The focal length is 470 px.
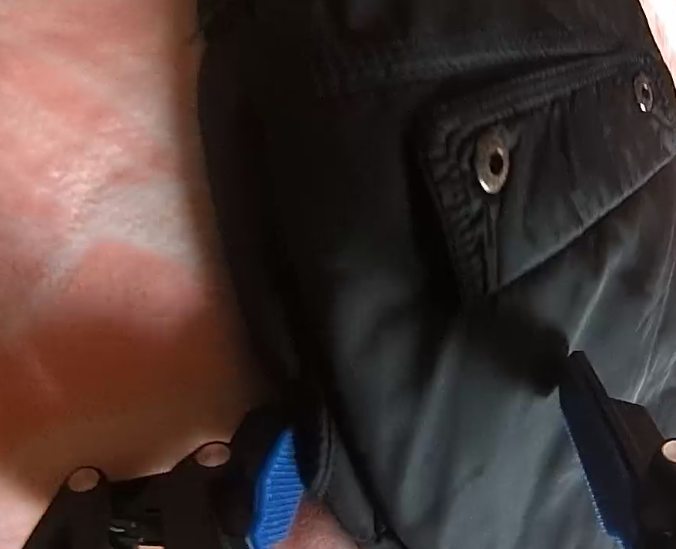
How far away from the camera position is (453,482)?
0.10 meters

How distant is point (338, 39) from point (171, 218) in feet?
0.17

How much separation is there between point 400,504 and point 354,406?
2.8 cm

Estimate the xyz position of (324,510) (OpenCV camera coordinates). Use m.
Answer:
(-0.006, 0.061, 0.112)

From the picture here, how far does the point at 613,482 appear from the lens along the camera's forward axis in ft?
0.23

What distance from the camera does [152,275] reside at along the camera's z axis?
9.5 cm

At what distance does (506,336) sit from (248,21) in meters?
0.09

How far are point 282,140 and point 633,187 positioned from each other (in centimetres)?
10.2

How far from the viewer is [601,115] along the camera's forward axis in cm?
11.0

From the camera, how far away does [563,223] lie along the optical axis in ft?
0.34

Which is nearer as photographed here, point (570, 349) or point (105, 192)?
point (105, 192)

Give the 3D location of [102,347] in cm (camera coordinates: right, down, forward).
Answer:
(-5.0, 1.5, 8.9)

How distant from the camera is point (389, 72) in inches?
3.37

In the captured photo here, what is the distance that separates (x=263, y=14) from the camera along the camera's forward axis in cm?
8.5

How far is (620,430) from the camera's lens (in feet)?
0.25

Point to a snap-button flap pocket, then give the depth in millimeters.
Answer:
(556, 169), 102 millimeters
